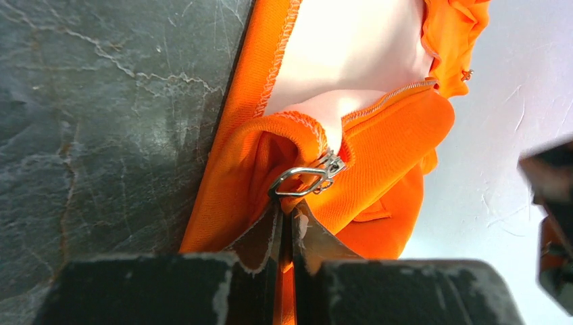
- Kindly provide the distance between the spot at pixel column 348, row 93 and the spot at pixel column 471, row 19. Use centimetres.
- 39.3 centimeters
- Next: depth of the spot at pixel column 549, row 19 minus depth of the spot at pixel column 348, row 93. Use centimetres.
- 42.6 centimeters
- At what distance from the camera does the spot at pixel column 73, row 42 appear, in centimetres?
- 6.3 centimeters
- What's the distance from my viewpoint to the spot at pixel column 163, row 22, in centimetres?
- 7.7 centimeters
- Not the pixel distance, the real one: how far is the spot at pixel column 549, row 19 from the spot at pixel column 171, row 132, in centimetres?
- 81.5 centimeters
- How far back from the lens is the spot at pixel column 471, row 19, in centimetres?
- 43.3 centimeters
